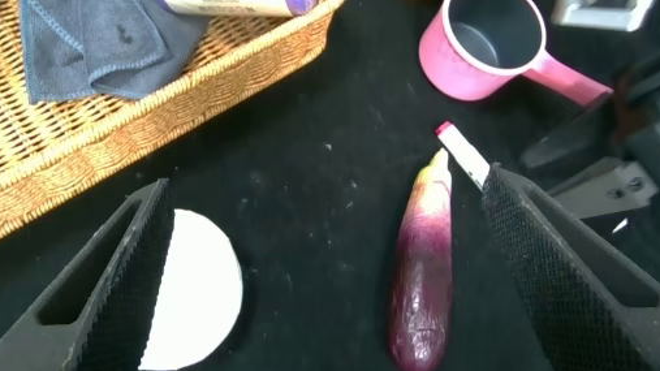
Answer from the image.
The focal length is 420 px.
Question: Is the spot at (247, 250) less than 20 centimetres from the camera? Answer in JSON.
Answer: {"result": false}

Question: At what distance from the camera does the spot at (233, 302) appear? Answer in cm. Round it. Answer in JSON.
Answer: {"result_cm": 27}

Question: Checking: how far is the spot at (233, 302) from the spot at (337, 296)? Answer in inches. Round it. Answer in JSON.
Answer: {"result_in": 3}

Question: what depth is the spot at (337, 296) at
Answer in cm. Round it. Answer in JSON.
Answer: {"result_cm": 30}

